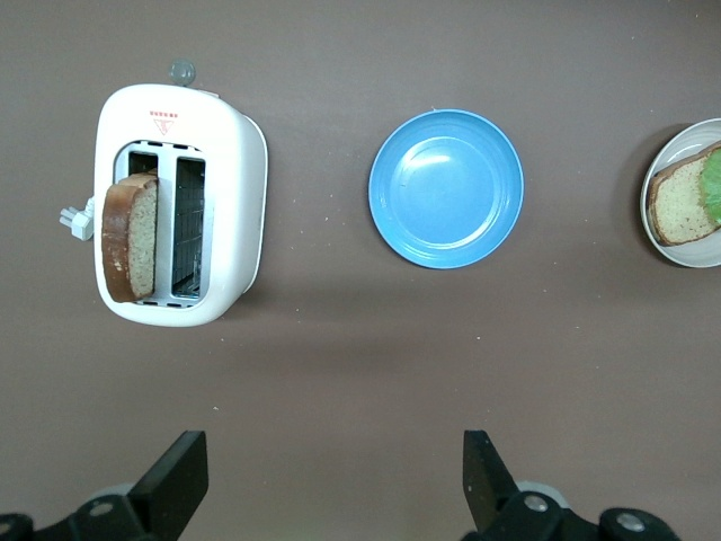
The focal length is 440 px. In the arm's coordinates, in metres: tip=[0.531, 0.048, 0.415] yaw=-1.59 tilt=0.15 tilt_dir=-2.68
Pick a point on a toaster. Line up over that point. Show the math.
Toaster: at (178, 132)
Going straight down, the gripper lands at: (334, 252)
Offset right in the image ≈ -0.133 m
Offset up in the image ≈ 0.138 m
Image right, in the arm's axes = (cos(yaw), sin(yaw)) = (cos(-1.59), sin(-1.59)) = (-0.019, -1.000)
Image up, in the arm's axes = (-sin(yaw), cos(yaw)) = (1.000, -0.019)
Move = offset right × image right + offset up × image up = -0.133 × (-0.019, -1.000) + 0.138 × (1.000, -0.019) = (0.141, 0.130) m
New position = tip + move = (0.531, 0.048) + (0.141, 0.130) = (0.672, 0.178) m
Distance to move = √(0.141² + 0.130²) = 0.192 m
Lined up before moving (within 0.02 m)? 0.192 ≥ 0.02, so no
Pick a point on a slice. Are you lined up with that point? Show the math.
Slice: at (131, 200)
Going straight down, the gripper lands at: (334, 252)
Offset right in the image ≈ -0.157 m
Offset up in the image ≈ 0.083 m
Image right, in the arm's axes = (cos(yaw), sin(yaw)) = (cos(-1.59), sin(-1.59)) = (-0.019, -1.000)
Image up, in the arm's axes = (-sin(yaw), cos(yaw)) = (1.000, -0.019)
Move = offset right × image right + offset up × image up = -0.157 × (-0.019, -1.000) + 0.083 × (1.000, -0.019) = (0.086, 0.155) m
New position = tip + move = (0.531, 0.048) + (0.086, 0.155) = (0.617, 0.203) m
Distance to move = √(0.086² + 0.155²) = 0.177 m
Lined up (within 0.02 m)? 0.177 ≥ 0.02, so no
